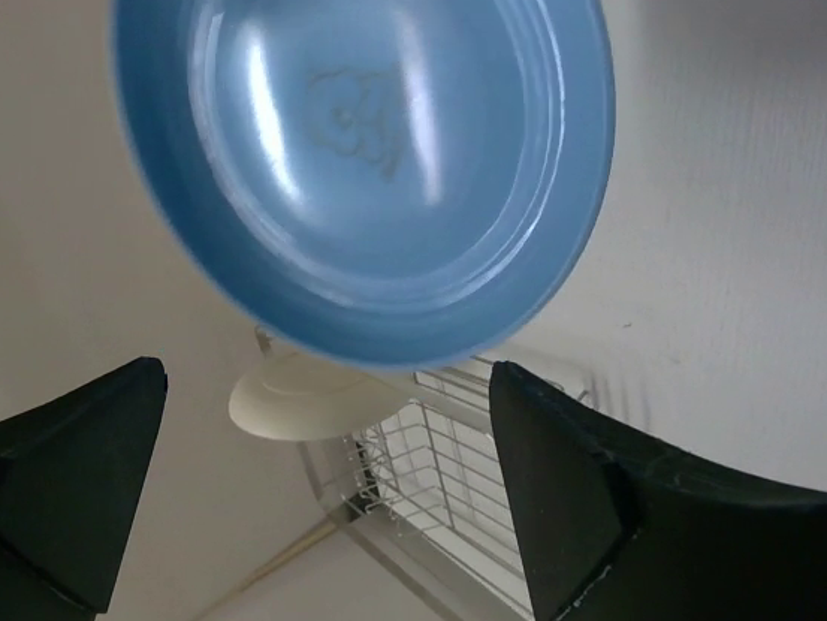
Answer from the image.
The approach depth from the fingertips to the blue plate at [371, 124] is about 0.112 m.
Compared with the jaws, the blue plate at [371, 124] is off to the right.
